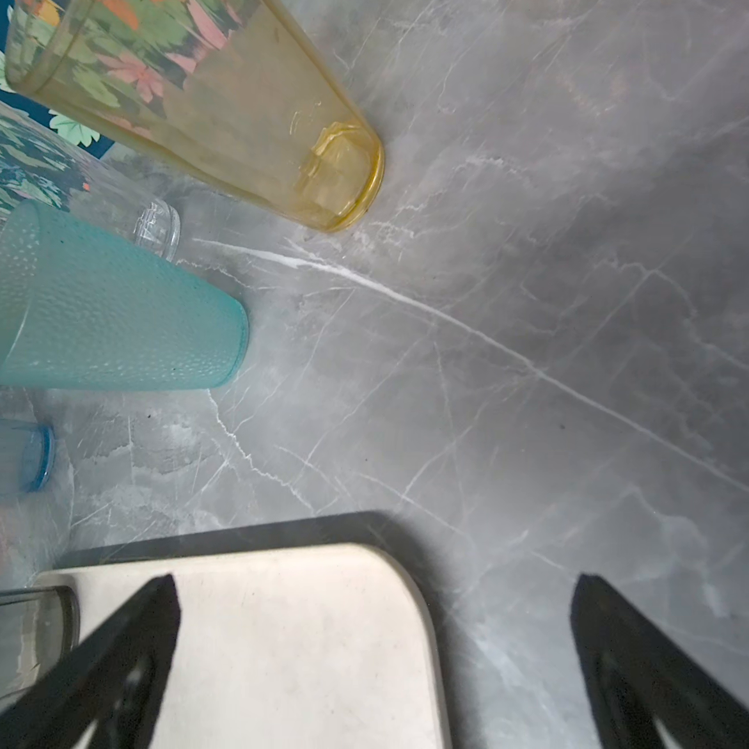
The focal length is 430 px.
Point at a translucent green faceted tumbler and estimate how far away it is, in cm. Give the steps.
Location: (94, 315)
Edge pixels: (85, 388), (139, 248)
Size in the image = sqrt((139 - 85)**2 + (388 - 248)**2) = 150 px
Physical size ~ 6.9 cm
Depth = focal length * physical size / size in the image = 430 * 6.9 / 150 = 19.8 cm
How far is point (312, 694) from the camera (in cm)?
19.3
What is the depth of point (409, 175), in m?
0.216
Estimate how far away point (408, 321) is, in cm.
20.1
